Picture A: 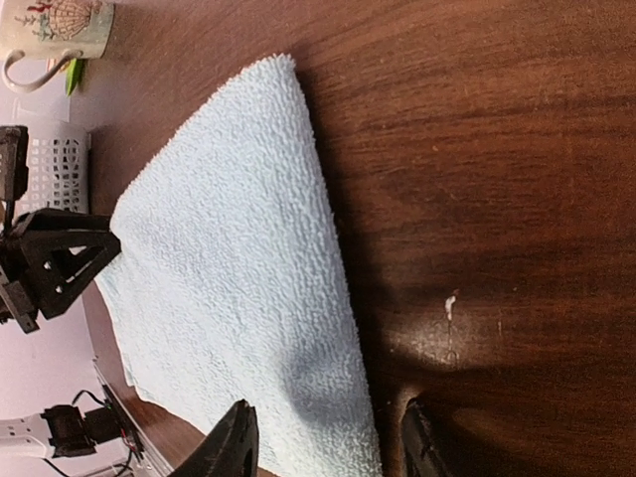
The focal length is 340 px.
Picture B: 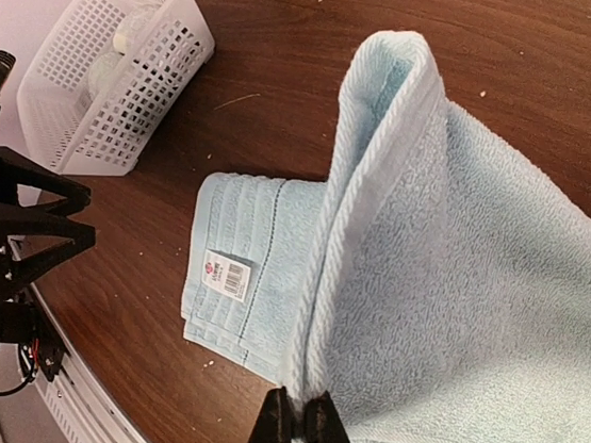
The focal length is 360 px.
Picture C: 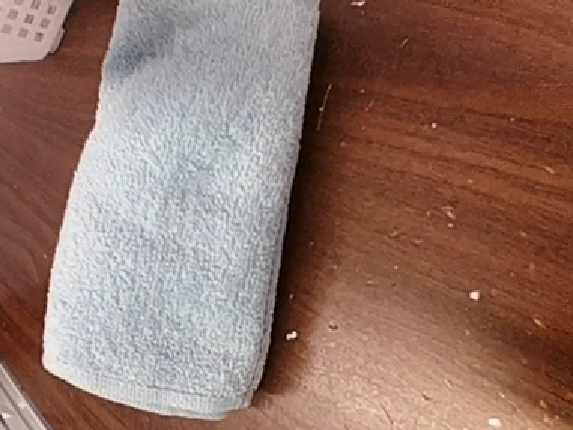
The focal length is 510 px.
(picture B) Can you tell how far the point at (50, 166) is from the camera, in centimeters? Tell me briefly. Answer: Close to 32.4 centimetres.
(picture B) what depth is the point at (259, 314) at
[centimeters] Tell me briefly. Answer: The point at (259, 314) sits about 27.4 centimetres away.
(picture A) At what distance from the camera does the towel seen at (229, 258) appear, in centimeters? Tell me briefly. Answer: 11.9 centimetres.
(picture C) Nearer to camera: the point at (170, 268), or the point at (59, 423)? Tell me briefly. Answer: The point at (170, 268) is nearer.
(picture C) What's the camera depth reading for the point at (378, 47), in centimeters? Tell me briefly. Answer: I'd estimate 18.1 centimetres.
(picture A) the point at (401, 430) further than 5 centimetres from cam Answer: Yes.
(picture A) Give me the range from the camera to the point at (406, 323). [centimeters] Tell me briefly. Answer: That's 9.1 centimetres.
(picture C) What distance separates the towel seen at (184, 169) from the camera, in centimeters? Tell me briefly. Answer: Roughly 16.6 centimetres.
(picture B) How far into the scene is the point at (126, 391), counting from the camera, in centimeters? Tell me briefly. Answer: About 33.0 centimetres from the camera.
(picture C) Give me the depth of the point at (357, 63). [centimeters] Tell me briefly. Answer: Estimated at 18.6 centimetres.
